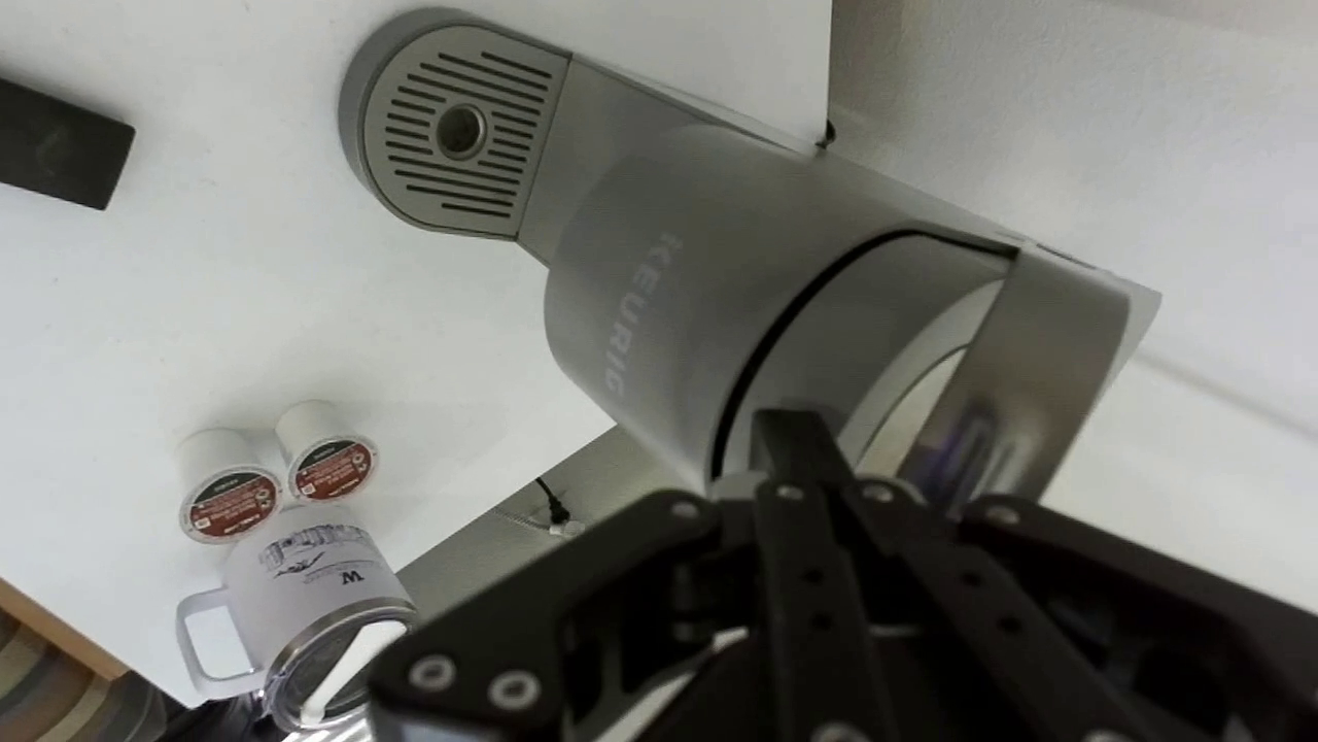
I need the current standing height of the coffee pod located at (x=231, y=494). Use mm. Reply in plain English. Its top is 49 mm up.
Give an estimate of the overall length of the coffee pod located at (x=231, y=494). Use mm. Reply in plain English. Roughly 60 mm at its longest.
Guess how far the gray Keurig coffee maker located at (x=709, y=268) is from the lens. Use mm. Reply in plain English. 219 mm or so.
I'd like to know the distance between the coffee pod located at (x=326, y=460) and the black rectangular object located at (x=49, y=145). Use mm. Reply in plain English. Approximately 190 mm.
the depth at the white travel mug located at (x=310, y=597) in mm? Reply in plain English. Depth: 417 mm.
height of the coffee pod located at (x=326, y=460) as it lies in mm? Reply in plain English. I'd say 49 mm.
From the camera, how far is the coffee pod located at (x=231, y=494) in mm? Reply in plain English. 391 mm from the camera.
